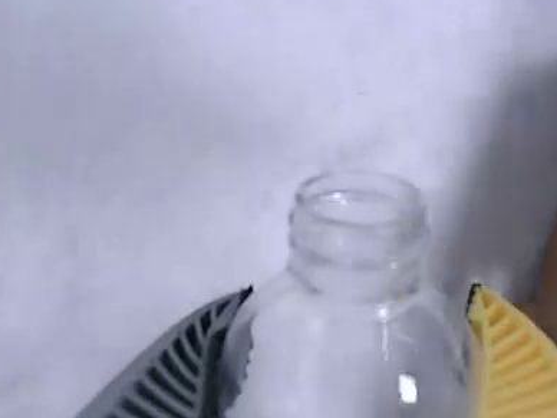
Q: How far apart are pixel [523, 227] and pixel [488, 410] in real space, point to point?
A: The distance is about 0.112m.
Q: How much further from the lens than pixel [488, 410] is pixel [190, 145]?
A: Approximately 0.097m.
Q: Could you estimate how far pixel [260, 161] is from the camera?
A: The camera is 0.192m from pixel [260, 161].
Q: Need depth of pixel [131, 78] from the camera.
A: 0.190m or so.
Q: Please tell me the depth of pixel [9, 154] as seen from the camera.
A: The depth is 0.189m.
